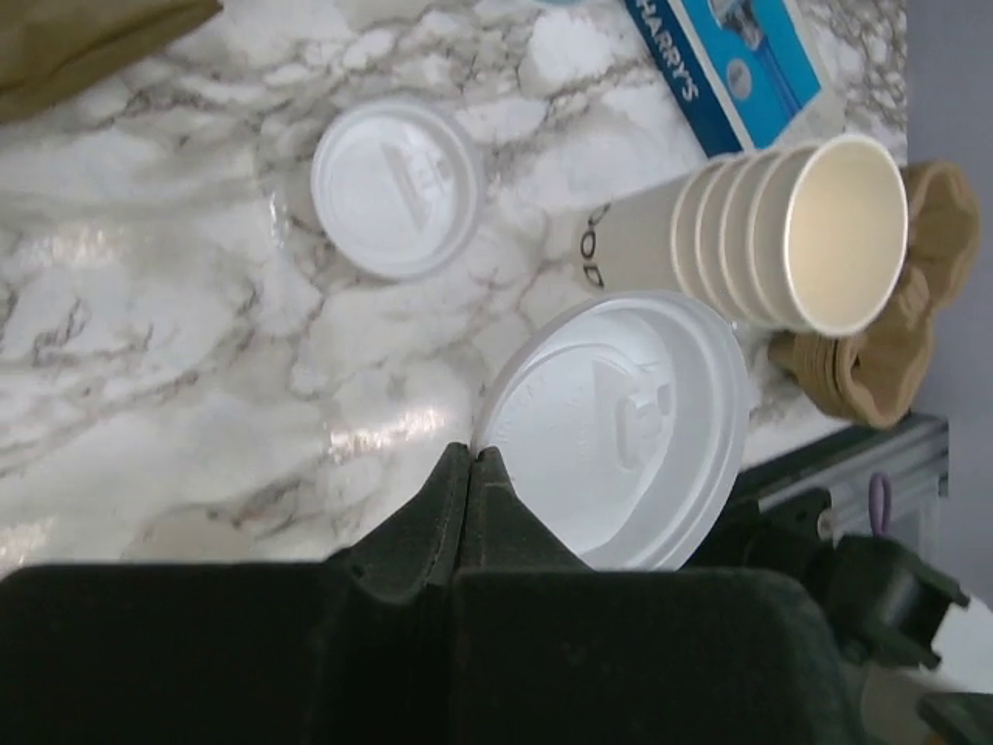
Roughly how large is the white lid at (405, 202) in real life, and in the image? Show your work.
Actual size ≈ 8.9 cm
Edge pixels: (358, 107), (437, 265)
Size in pixels = √((437 - 358)² + (265 - 107)²) = 177 px
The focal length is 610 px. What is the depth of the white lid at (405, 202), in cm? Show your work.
Depth = focal length · actual size / size in pixels = 610 · 8.9 / 177 = 30.7 cm
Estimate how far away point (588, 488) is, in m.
0.177
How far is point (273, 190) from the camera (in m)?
0.319
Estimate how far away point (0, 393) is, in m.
0.275
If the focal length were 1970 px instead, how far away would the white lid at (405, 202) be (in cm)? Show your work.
Depth = focal length · actual size / size in pixels = 1970 · 8.9 / 177 = 99.1 cm
